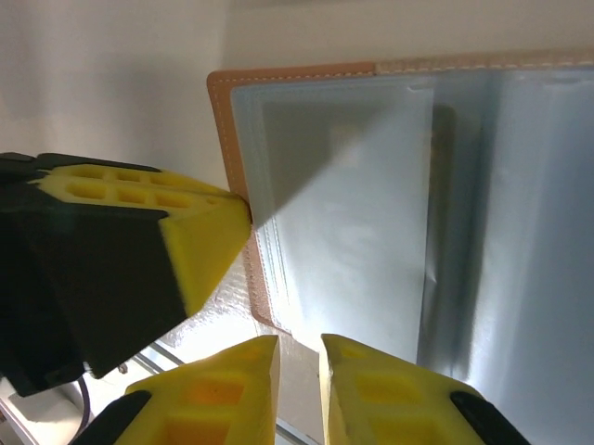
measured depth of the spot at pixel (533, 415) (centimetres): 10.5
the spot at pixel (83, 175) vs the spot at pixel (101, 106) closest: spot at pixel (83, 175)
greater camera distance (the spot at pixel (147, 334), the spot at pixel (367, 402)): spot at pixel (147, 334)
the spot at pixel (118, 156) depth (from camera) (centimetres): 18.3
